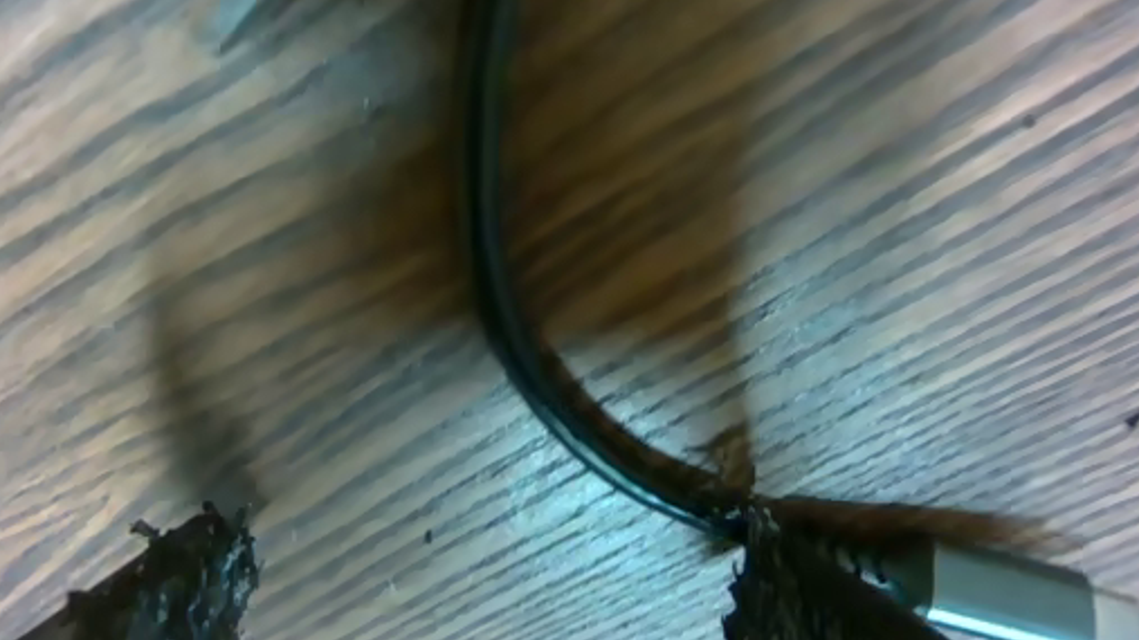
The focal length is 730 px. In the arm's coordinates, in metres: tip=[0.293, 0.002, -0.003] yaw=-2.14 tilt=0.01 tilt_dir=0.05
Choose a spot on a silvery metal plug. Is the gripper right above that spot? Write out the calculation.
Silvery metal plug: at (1014, 607)
Spot straight below the gripper: (500, 524)
Gap right in the picture ≈ 0.068 m
Gap up in the picture ≈ -0.008 m
Picture right, in the arm's axes = (cos(yaw), sin(yaw)) = (cos(-2.14), sin(-2.14)) = (-0.539, -0.842)
Picture up, in the arm's axes = (-sin(yaw), cos(yaw)) = (0.842, -0.539)
Move = gap right × picture right + gap up × picture up = 0.068 × (-0.539, -0.842) + (-0.008) × (0.842, -0.539) = (-0.043, -0.053) m
Target = tip + move = (0.293, 0.002) + (-0.043, -0.053) = (0.250, -0.051) m
Distance to move = √((-0.043)² + (-0.053)²) = 0.068 m
Lined up (within 0.02 m)? 0.068 ≥ 0.02, so no
